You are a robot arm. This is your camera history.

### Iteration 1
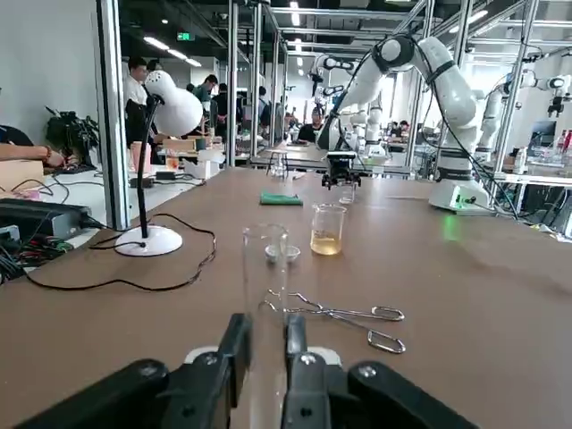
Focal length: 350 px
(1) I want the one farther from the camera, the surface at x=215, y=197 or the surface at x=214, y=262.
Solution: The surface at x=215, y=197.
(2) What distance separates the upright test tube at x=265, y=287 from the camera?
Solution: 13.6 centimetres.

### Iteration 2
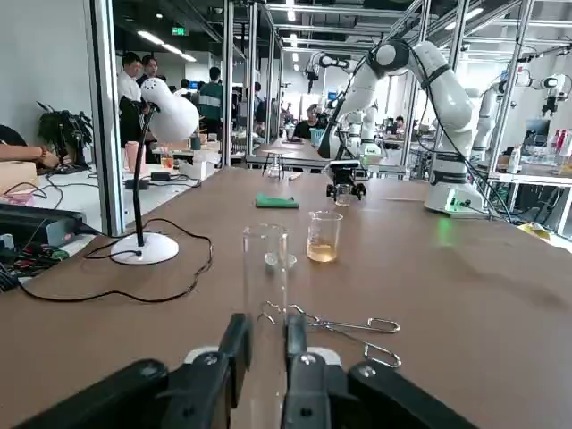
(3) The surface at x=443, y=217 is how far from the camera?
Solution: 119.4 centimetres.
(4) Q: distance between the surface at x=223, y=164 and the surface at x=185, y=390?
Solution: 201.0 centimetres.

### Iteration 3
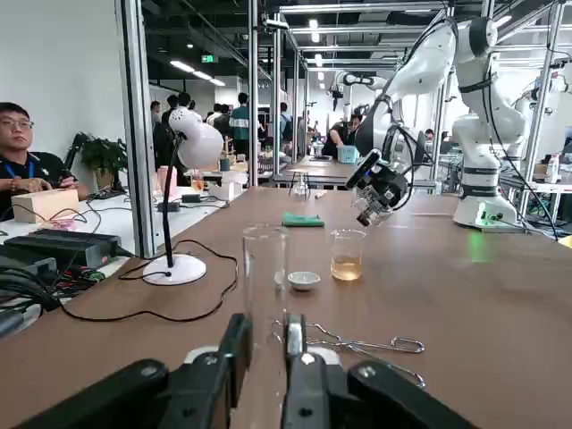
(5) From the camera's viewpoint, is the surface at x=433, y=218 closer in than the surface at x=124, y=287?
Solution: No.
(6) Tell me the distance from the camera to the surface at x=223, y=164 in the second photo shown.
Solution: 203.6 centimetres.

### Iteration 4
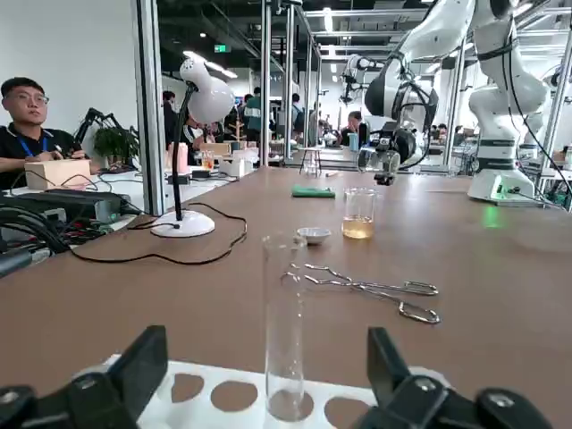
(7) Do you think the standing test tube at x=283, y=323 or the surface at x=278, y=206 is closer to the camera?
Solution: The standing test tube at x=283, y=323.
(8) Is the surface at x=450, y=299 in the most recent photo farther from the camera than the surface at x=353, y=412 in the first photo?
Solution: Yes.

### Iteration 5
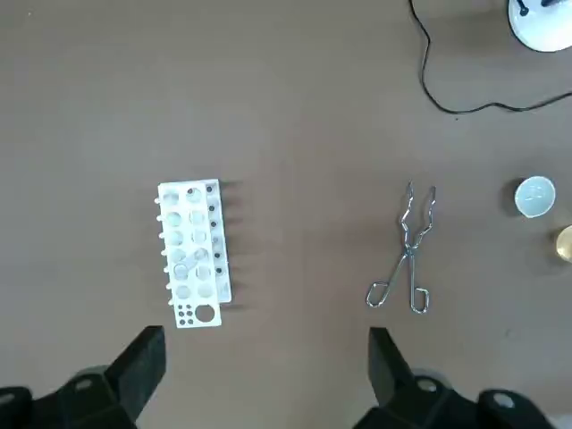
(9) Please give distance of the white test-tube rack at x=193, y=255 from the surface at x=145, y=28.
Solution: 37.3 centimetres.
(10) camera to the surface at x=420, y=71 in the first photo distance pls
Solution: 121.5 centimetres.
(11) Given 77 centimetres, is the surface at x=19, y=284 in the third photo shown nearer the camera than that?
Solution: Yes.
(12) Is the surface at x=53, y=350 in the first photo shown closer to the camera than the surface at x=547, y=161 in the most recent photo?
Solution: Yes.
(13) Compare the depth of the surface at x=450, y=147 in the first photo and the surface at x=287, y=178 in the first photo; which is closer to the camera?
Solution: The surface at x=450, y=147 in the first photo.
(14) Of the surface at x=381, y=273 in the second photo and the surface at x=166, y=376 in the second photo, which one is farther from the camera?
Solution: The surface at x=381, y=273 in the second photo.
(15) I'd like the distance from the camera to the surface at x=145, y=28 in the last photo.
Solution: 55.2 centimetres.
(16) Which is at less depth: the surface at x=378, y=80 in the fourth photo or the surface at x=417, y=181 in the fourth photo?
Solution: The surface at x=378, y=80 in the fourth photo.
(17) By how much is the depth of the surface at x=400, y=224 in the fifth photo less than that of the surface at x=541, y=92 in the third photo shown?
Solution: 196.5 centimetres.
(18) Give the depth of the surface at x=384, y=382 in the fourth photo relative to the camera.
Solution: 11.1 centimetres.
